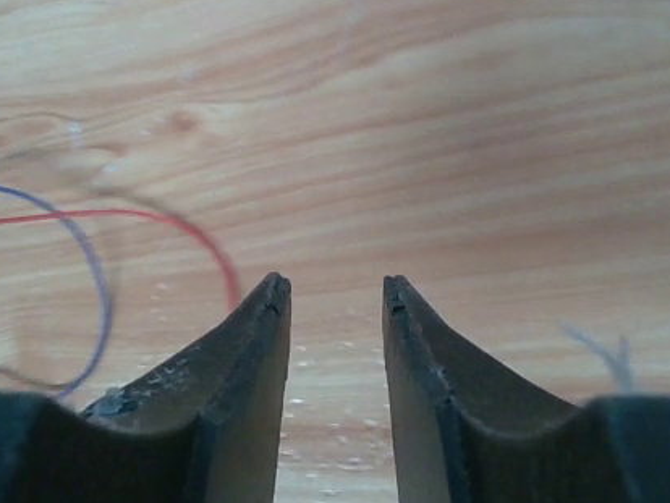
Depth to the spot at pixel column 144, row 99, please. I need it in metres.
0.230 metres.

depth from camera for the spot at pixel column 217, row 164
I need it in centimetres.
22.2 centimetres.

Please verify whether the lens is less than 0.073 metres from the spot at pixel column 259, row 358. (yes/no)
No.

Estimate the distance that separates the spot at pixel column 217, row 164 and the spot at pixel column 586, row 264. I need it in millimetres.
127 millimetres.

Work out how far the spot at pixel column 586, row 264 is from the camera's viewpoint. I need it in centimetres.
18.8 centimetres.

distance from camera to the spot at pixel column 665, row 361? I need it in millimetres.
182 millimetres.

